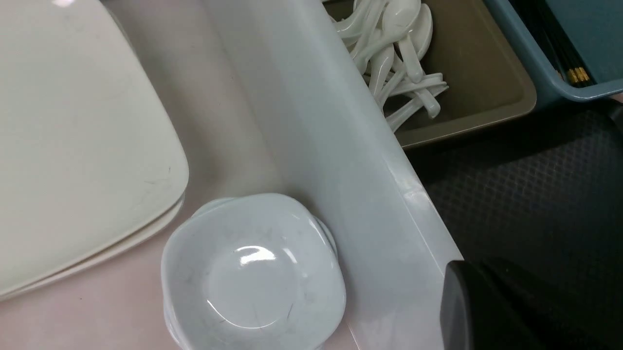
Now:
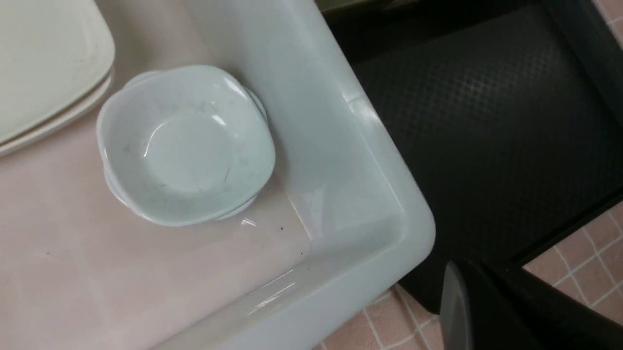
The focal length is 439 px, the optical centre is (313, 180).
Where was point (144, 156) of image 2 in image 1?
[205, 287]
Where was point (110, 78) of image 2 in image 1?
[181, 202]
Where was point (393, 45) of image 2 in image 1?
[465, 168]
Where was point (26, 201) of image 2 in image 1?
[79, 330]
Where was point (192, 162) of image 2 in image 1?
[254, 295]
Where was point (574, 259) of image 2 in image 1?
out of view
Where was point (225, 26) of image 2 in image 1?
[299, 153]
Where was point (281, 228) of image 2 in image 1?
out of view
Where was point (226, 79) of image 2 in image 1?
[297, 209]
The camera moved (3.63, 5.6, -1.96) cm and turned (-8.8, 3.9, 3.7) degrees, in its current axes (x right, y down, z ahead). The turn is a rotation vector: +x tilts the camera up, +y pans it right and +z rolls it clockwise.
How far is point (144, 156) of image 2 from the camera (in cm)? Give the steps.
Match in image 1: (205, 287)
Lens distortion: small
Without the rotation = (205, 287) rotated by (8.8, -3.9, -3.7) degrees = (181, 227)
Parallax in y = 227 − 156 = 71 px
Pixels from centre = 227 − 180 = 47 px
Depth = (focal length × move down − pixels from centre × move ahead) / parallax = (439 × 5.6 − 47 × (-1.96)) / 71 = (2458.4 − (-92.12)) / 71 = 2550.52 / 71 = 35.9 cm
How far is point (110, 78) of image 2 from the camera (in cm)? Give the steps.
Match in image 1: (181, 202)
Lens distortion: small
Without the rotation = (181, 202) rotated by (8.8, -3.9, -3.7) degrees = (147, 144)
Parallax in y = 144 − 78 = 66 px
Pixels from centre = 144 − 180 = -36 px
Depth = (focal length × move down − pixels from centre × move ahead) / parallax = (439 × 5.6 − (-36) × (-1.96)) / 66 = (2458.4 − 70.56) / 66 = 2387.84 / 66 = 36.2 cm
